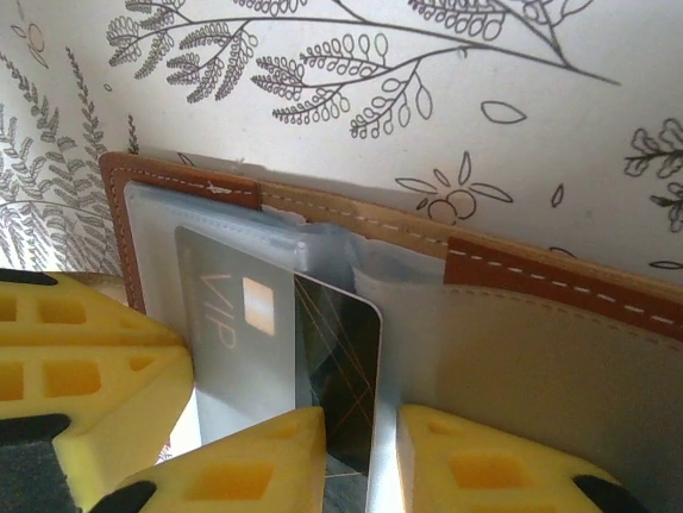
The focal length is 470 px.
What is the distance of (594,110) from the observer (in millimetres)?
59

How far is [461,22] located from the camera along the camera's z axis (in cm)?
6.5

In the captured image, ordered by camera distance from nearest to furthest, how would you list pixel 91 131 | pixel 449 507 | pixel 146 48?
pixel 449 507 < pixel 146 48 < pixel 91 131

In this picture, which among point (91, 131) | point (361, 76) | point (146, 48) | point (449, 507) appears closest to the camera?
point (449, 507)

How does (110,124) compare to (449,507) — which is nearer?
(449,507)

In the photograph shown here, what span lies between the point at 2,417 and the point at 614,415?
97mm

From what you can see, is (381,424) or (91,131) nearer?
(381,424)

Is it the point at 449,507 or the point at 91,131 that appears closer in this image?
the point at 449,507

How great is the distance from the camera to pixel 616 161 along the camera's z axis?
0.197 feet

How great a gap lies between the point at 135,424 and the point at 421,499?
63 millimetres

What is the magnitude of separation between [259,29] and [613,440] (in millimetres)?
90

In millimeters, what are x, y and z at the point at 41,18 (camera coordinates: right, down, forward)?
(-82, -65, 127)

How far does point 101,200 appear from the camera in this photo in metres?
0.142

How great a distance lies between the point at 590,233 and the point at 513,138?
18 millimetres

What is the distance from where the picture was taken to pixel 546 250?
0.227 ft

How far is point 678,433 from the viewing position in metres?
0.060

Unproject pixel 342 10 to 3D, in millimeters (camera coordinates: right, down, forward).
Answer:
(0, -40, 75)

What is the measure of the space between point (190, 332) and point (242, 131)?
5.1cm

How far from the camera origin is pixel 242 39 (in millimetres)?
89

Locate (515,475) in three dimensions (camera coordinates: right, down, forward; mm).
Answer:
(26, 32, 68)

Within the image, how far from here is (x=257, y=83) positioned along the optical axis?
91 mm

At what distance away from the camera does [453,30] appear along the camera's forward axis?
6.6cm

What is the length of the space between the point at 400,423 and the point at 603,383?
3.5 cm
